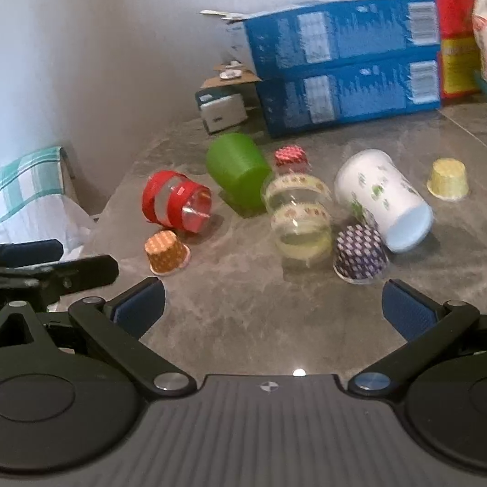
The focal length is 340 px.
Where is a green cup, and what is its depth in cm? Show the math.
Position in the image: (236, 164)
Edge pixels: (221, 187), (262, 153)
Apparent size = sqrt((262 - 221)**2 + (187 - 153)**2) = 53 px
True size ~ 6.2 cm
Distance from the camera = focal length * true size / apparent size = 340 * 6.2 / 53 = 39.8 cm
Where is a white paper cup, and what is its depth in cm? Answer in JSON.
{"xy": [368, 184], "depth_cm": 29.0}
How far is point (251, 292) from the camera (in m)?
0.29
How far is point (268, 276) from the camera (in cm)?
30.5
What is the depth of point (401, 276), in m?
0.27
